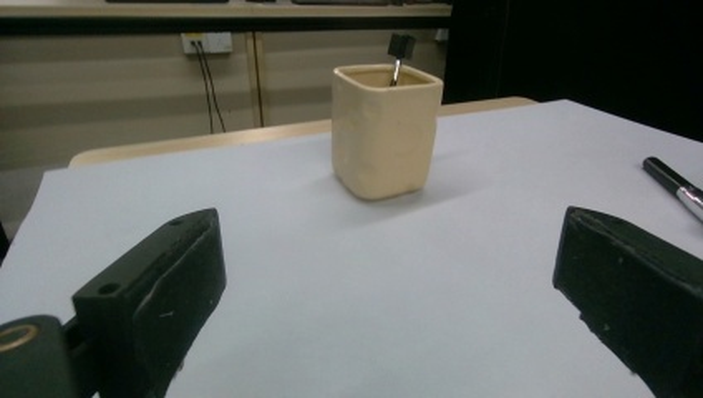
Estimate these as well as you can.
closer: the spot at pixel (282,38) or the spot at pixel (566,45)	the spot at pixel (566,45)
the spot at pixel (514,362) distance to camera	21 cm
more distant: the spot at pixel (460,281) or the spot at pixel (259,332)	the spot at pixel (460,281)
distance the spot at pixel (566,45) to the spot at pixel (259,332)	137 cm
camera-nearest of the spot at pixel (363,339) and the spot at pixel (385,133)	the spot at pixel (363,339)
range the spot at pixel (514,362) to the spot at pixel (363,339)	9 cm
